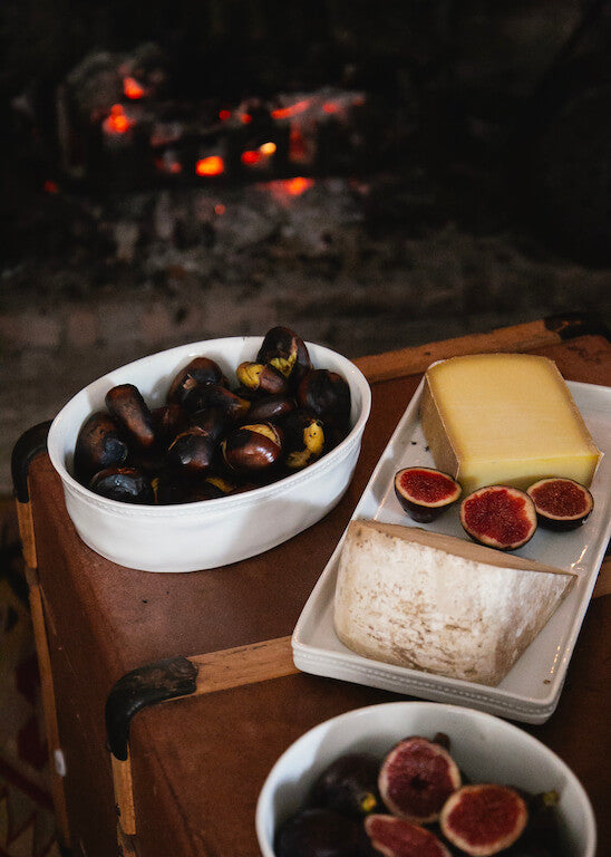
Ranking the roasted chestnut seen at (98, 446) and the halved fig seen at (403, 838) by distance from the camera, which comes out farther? the roasted chestnut
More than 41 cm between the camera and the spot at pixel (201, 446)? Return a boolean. true
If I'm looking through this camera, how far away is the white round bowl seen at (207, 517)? 70.1 cm
